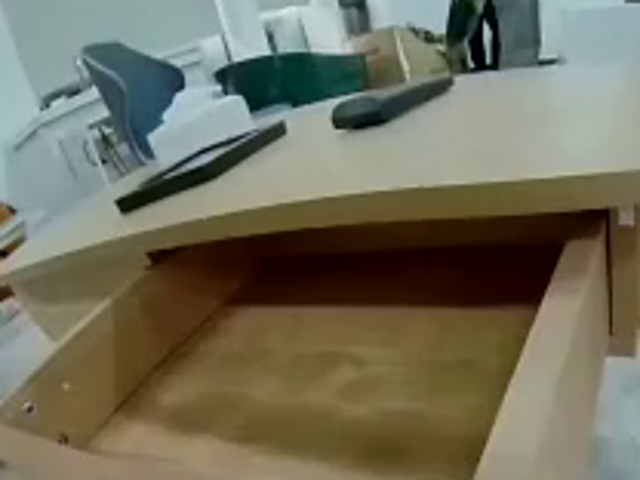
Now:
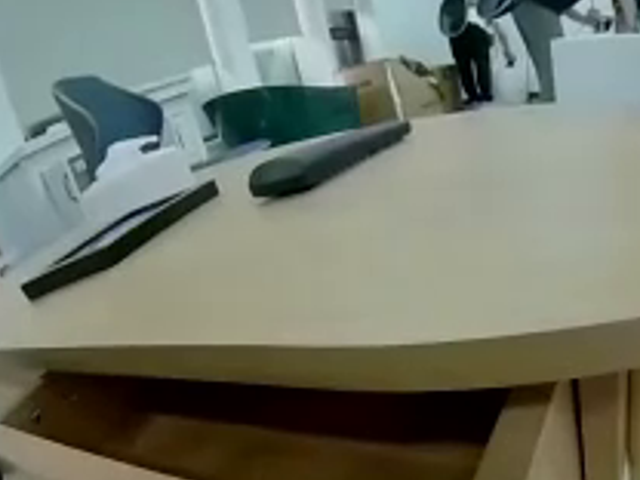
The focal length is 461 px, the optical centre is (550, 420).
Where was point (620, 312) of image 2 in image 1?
[638, 165]
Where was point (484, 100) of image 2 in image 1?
[492, 67]
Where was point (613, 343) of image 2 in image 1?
[635, 182]
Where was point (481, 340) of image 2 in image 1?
[558, 176]
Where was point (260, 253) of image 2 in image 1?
[369, 154]
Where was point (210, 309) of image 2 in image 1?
[348, 179]
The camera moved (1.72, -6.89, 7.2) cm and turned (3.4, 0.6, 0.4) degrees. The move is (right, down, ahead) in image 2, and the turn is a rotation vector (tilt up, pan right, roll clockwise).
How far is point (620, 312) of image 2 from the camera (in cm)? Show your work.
In image 1: (638, 165)
Lens distortion: too large to triangulate
Depth ≈ 10.9 cm
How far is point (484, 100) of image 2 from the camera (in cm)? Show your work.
In image 1: (492, 67)
Lens distortion: too large to triangulate
Depth ≈ 428.1 cm
